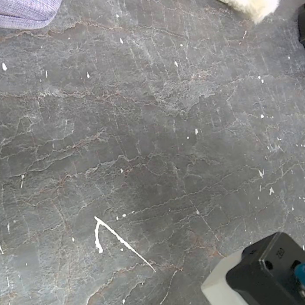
> hey which is further back, the spot at (197, 148) or the spot at (122, 275)
spot at (197, 148)
> hey which is further back, the spot at (269, 136) or the spot at (57, 292)
spot at (269, 136)
> hey which is further back, the spot at (196, 138) or the spot at (161, 283)
spot at (196, 138)
> Depth estimate for the spot at (167, 233), please. Use cm. Leave out the unit.
26.2
